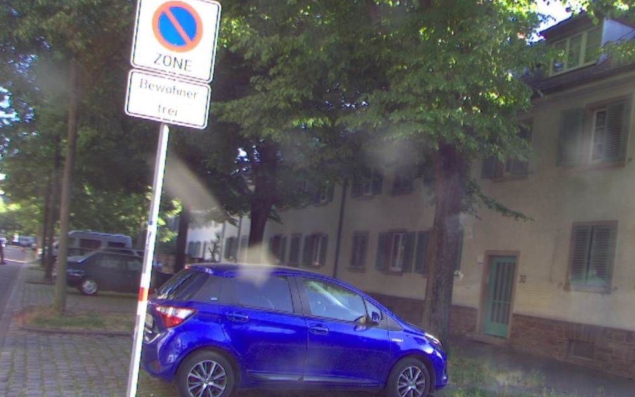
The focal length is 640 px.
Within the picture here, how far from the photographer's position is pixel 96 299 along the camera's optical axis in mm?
20732

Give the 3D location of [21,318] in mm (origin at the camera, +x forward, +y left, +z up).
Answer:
(13471, 6291, -2459)

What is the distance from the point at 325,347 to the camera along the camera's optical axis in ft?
22.7

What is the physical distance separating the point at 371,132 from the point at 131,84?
451 cm

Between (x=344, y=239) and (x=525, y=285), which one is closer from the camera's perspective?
(x=525, y=285)

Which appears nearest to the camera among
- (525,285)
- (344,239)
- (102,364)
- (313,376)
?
(313,376)

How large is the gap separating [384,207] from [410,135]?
52.0 ft

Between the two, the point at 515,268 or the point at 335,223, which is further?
the point at 335,223

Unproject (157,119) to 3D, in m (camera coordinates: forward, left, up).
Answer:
(4.81, 1.18, 0.55)

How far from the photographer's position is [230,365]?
6.71 meters

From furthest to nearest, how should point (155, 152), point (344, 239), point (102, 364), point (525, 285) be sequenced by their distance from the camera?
point (344, 239)
point (525, 285)
point (155, 152)
point (102, 364)

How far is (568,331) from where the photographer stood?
48.2 feet

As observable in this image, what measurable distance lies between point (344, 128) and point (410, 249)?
43.9 ft

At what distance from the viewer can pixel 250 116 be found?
9462 mm

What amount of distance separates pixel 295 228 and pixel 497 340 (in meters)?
15.9

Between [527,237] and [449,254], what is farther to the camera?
[527,237]

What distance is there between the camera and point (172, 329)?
251 inches

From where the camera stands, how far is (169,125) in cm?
483

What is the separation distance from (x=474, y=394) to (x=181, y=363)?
429cm

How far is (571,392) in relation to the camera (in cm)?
1062

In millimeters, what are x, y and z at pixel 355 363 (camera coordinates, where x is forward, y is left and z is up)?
(7069, -437, -1793)

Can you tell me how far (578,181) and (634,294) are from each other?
316 cm

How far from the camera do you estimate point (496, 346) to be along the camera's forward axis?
16728 millimetres
